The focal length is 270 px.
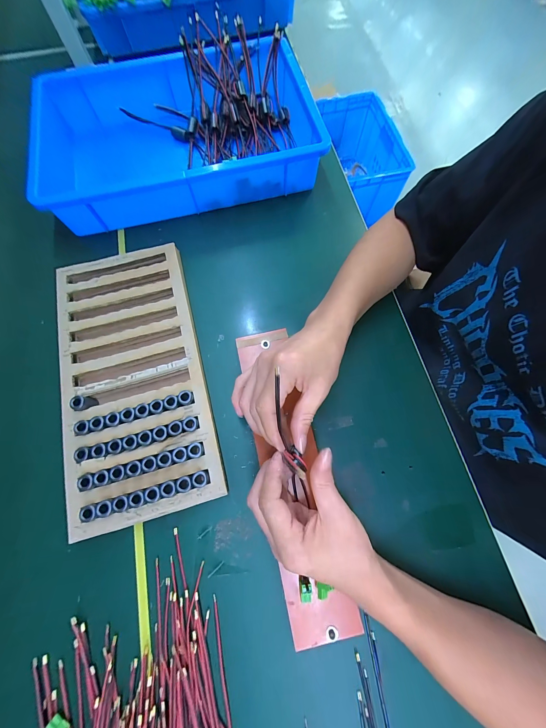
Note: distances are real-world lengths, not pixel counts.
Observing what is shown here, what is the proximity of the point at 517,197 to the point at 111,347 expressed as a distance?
1.517 ft

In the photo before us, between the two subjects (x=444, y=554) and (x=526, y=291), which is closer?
(x=526, y=291)

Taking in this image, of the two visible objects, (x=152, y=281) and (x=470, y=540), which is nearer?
(x=470, y=540)

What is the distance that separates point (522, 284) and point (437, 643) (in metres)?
0.311

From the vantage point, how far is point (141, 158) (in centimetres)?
49.2

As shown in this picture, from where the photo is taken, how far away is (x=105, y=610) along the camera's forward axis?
0.289m

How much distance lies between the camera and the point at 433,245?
1.047 ft

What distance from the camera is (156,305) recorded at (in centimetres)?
37.0

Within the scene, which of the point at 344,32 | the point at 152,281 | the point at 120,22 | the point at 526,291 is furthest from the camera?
the point at 344,32

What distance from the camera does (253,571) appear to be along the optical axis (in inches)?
11.77

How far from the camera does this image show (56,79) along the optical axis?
1.385 ft

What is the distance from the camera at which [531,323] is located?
21.9cm

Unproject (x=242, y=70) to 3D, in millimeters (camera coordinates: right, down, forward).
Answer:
(-52, -494, 454)

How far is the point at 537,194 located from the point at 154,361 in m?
0.424

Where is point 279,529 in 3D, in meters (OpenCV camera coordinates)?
(0.006, 0.140, 0.229)

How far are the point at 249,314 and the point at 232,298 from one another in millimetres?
35

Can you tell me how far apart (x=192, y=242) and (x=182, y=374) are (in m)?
0.216

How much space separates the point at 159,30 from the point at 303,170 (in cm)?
39.8

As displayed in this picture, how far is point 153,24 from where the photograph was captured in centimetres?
47.5

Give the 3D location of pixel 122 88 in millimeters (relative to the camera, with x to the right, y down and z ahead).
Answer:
(-247, -454, 444)

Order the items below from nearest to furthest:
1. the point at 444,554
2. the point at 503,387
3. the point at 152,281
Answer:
the point at 503,387 < the point at 444,554 < the point at 152,281

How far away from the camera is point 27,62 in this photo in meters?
0.511

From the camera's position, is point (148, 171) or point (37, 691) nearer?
point (37, 691)
